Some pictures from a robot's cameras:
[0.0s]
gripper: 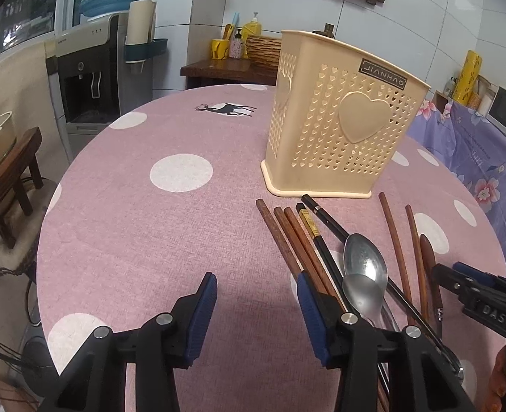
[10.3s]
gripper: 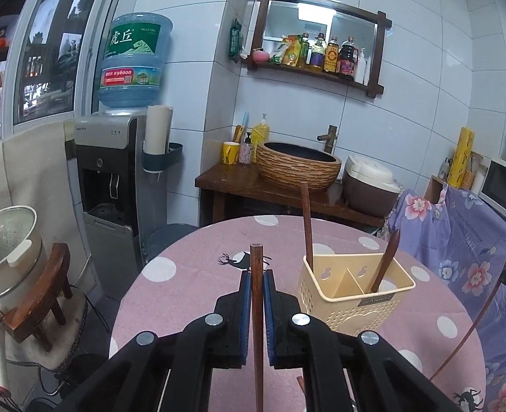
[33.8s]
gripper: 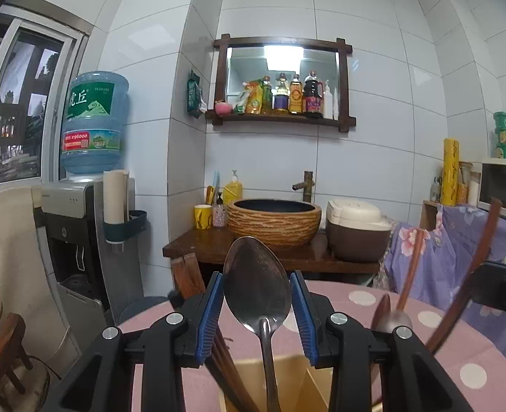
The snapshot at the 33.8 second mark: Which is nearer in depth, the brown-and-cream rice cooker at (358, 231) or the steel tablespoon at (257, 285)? the steel tablespoon
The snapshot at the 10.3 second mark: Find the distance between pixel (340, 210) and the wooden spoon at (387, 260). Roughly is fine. ~576 mm
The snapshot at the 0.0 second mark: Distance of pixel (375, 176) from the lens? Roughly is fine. ~225 mm
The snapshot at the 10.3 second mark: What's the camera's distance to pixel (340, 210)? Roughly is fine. ~809 mm
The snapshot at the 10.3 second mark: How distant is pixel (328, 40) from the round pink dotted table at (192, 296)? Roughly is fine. ~1254 mm
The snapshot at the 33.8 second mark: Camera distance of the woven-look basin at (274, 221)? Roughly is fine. ~730 mm
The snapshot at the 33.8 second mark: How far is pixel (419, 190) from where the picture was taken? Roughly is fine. ~1034 mm
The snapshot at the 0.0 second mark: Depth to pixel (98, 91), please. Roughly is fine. ~578 mm
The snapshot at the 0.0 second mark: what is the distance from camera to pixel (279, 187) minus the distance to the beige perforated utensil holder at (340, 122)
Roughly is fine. ~52 mm
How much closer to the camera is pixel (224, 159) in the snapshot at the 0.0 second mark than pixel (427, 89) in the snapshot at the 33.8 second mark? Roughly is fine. 661 mm
